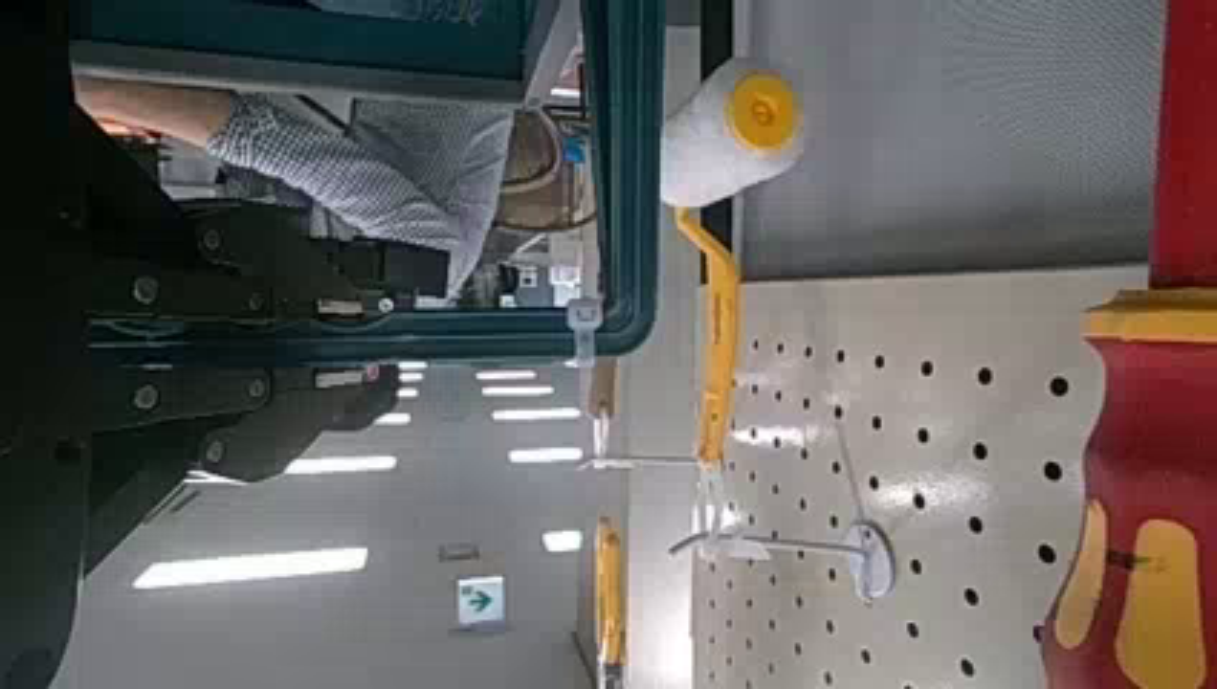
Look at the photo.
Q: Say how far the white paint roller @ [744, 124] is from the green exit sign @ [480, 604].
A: 3304 mm
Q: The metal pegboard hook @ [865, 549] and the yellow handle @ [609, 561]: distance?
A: 185 mm
